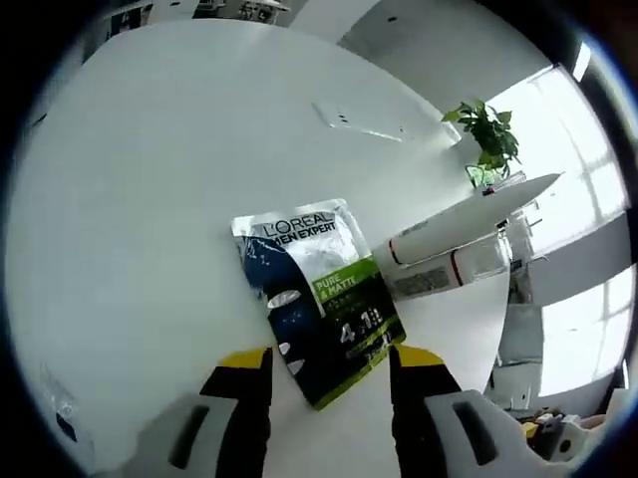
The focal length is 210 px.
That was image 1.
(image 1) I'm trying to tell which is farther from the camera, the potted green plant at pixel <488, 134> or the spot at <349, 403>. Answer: The potted green plant at pixel <488, 134> is further.
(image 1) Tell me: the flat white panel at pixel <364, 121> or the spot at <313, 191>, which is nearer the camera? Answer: The nearer one is the spot at <313, 191>.
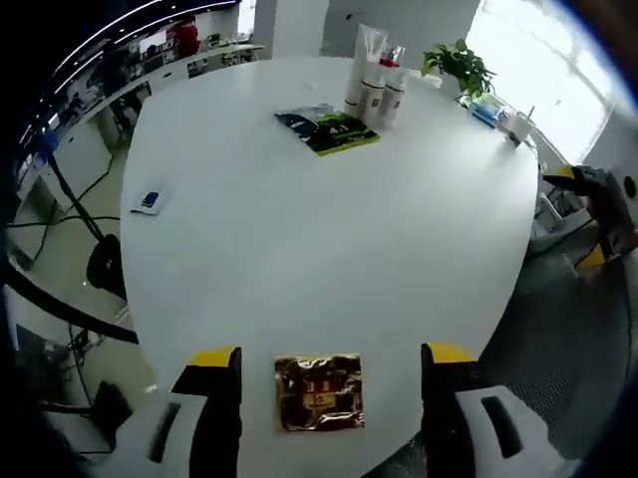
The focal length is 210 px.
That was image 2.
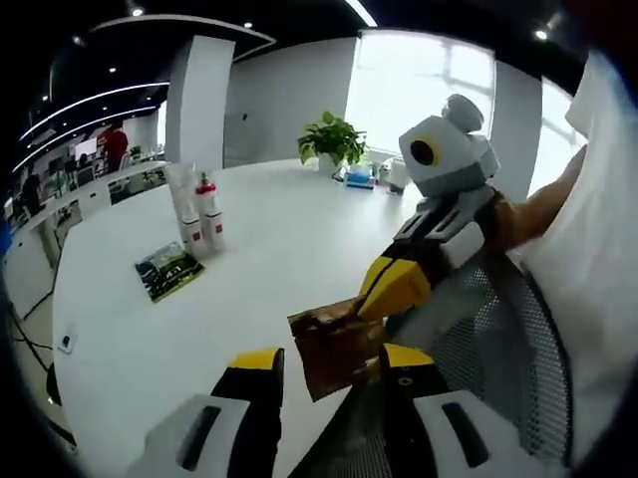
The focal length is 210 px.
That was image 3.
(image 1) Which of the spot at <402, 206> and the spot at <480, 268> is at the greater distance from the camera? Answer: The spot at <402, 206> is the farther one.
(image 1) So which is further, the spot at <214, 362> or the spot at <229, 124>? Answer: I'd go with the spot at <229, 124>.
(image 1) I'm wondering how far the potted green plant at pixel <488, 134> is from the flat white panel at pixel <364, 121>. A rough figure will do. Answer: That's roughly 0.76 m.
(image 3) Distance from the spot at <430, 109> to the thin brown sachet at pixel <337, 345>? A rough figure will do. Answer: Estimated: 2.54 m.
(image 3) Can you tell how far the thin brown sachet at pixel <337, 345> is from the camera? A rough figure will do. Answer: About 0.12 m from the camera.
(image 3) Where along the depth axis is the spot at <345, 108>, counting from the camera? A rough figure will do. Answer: Estimated at 2.11 m.
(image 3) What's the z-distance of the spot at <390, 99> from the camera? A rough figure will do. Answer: 1.87 m or so.
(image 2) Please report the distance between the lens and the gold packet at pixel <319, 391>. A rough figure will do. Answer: 0.12 m from the camera.
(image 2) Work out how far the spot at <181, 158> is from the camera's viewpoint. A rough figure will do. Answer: Roughly 0.21 m from the viewpoint.
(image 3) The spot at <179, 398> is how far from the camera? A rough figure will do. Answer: It's about 0.13 m away.
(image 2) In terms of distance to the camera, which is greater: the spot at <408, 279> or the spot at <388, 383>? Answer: I think the spot at <408, 279>.
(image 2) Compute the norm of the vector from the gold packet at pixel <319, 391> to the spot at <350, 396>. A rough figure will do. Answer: 0.02 m
